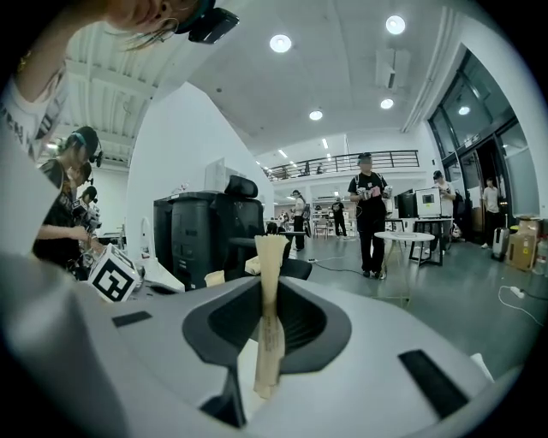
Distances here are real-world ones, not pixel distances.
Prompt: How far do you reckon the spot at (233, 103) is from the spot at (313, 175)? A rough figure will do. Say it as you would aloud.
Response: four hundred thirty-four centimetres

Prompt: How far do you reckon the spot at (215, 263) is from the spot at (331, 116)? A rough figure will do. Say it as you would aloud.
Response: six hundred nine centimetres

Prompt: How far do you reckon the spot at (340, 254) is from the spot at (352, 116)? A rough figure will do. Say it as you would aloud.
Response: five hundred twenty centimetres

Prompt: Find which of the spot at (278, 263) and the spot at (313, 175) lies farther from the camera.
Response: the spot at (313, 175)

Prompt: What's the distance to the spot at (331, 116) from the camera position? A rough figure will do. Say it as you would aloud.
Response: four hundred eighteen centimetres

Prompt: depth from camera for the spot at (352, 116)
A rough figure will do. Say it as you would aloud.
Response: three hundred eighty-nine centimetres

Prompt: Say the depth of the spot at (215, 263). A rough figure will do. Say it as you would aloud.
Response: ninety-six centimetres

